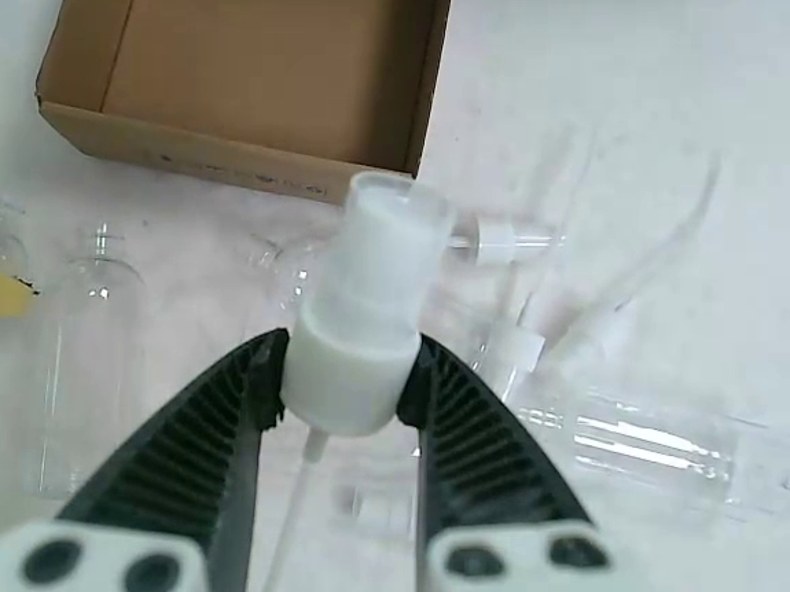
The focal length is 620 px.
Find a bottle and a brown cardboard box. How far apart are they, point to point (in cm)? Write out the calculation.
Bottle: at (89, 315), depth ~ 28.2 cm
Brown cardboard box: at (263, 67), depth ~ 31.0 cm
Gap in the image plane ~ 14.2 cm
Depth gap = 31.0 - 28.2 = 2.8 cm
Total distance = sqrt(gap in the image plane**2 + depth gap**2) = sqrt(14.2**2 + 2.8**2) = 14.5 cm
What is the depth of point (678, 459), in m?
0.288
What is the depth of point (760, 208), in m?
0.311
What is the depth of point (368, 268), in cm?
11.9
